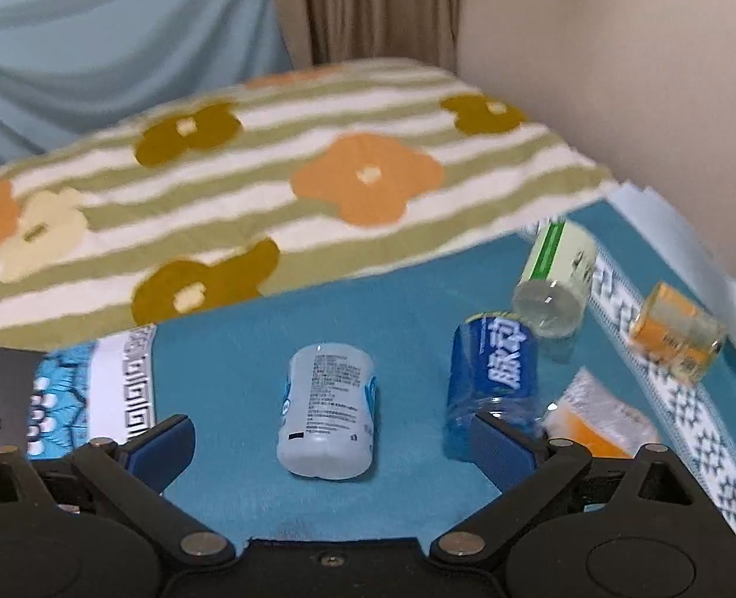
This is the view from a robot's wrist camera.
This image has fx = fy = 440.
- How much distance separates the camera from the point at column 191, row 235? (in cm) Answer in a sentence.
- The distance from the camera to the point at column 191, row 235 is 69.9 centimetres.
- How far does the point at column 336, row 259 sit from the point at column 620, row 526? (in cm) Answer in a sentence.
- The point at column 336, row 259 lies at a distance from the point at column 620, row 526 of about 61.1 centimetres.
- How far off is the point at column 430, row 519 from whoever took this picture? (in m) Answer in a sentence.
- The z-distance from the camera to the point at column 430, row 519 is 0.256 metres.
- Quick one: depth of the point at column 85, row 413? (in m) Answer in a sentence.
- In camera coordinates, the point at column 85, row 413 has a depth of 0.297 metres.
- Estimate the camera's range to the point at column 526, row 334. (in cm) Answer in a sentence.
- From the viewpoint of this photo, the point at column 526, row 334 is 27.9 centimetres away.
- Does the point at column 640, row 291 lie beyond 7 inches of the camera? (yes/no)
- yes
